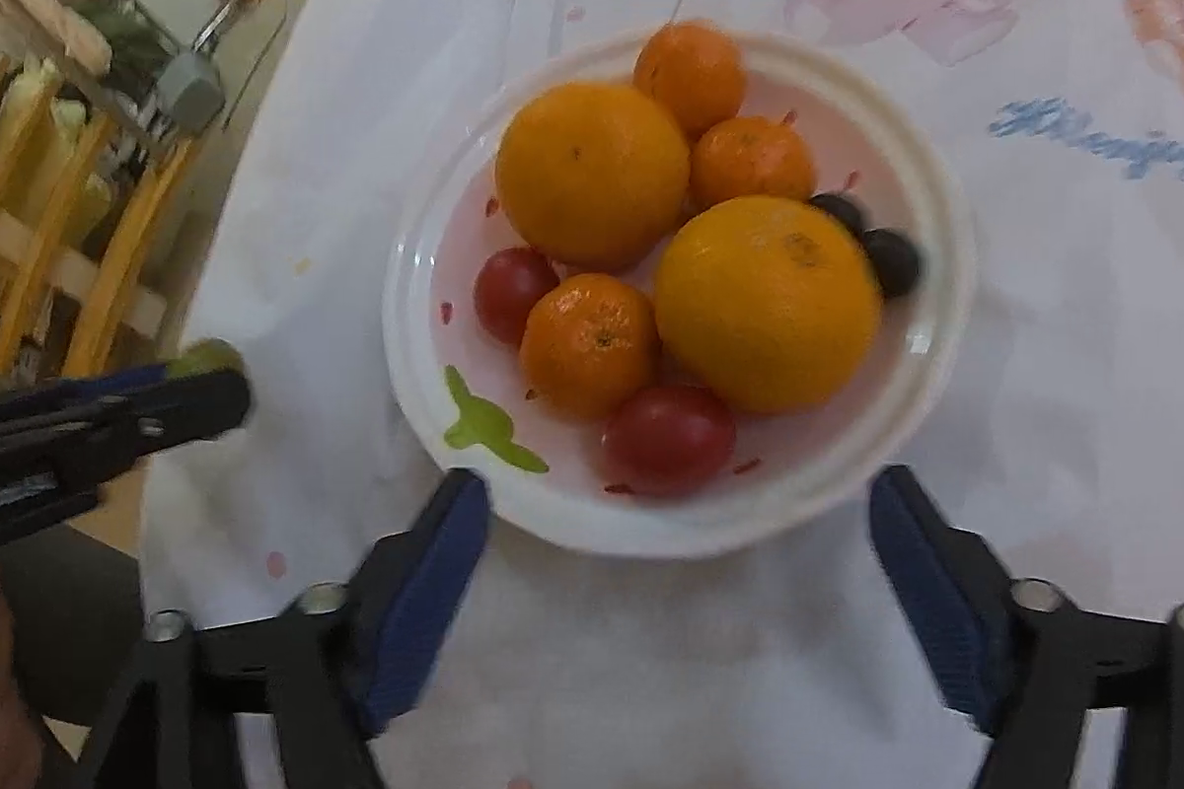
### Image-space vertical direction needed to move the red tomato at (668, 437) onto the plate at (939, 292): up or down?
up

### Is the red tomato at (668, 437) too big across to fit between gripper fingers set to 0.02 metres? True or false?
True

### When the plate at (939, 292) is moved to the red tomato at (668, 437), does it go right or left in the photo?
left

